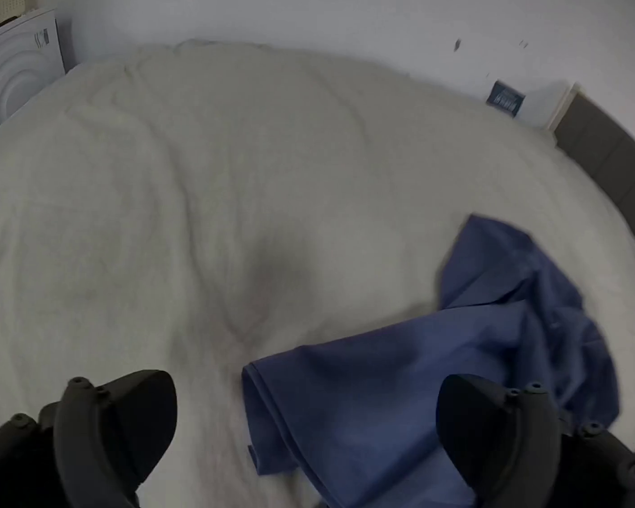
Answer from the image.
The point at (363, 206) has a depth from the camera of 241 mm.
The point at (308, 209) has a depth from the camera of 225 mm.
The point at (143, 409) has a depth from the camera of 60 mm.
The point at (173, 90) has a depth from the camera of 336 mm.
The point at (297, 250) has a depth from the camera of 199 mm.
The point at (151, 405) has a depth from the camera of 65 mm.
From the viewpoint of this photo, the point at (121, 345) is 132 mm away.
